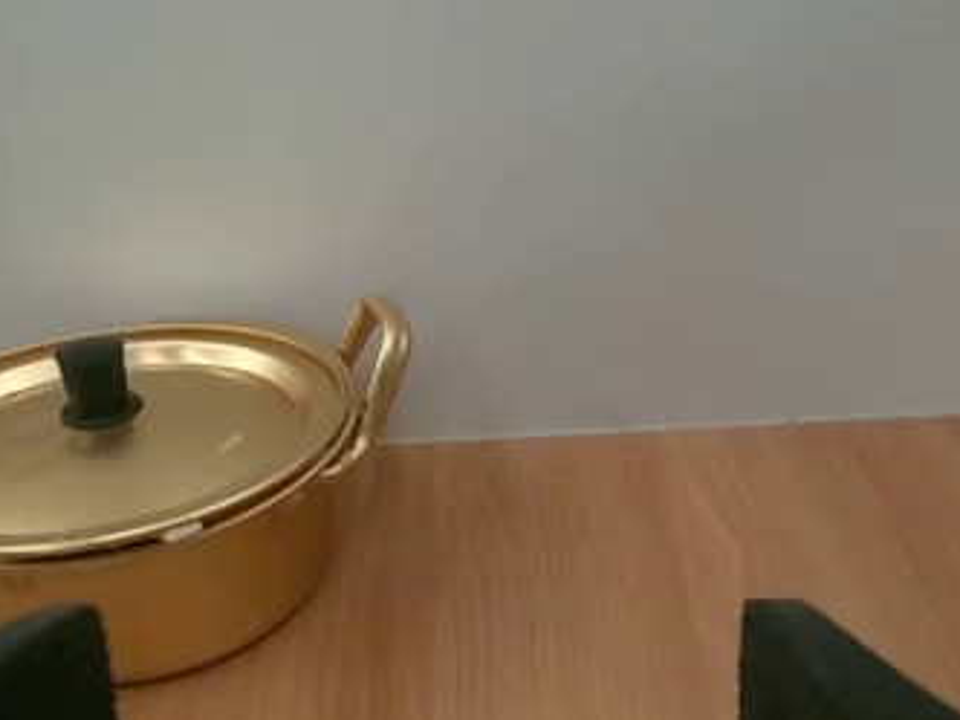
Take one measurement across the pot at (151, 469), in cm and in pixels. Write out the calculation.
Real span: about 11.7 cm
Edges: (79, 336), (133, 682)
Span in the image = sqrt((133 - 79)^2 + (682 - 336)^2) = 350 px
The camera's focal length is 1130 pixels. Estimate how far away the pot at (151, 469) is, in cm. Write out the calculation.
Depth = focal length * real span / span in the image = 1130 * 11.7 / 350 = 37.8 cm
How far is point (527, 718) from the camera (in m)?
0.36
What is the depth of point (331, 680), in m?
0.38
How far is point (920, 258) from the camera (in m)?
0.48
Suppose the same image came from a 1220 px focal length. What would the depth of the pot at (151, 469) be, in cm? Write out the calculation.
Depth = focal length * real span / span in the image = 1220 * 11.7 / 350 = 40.8 cm
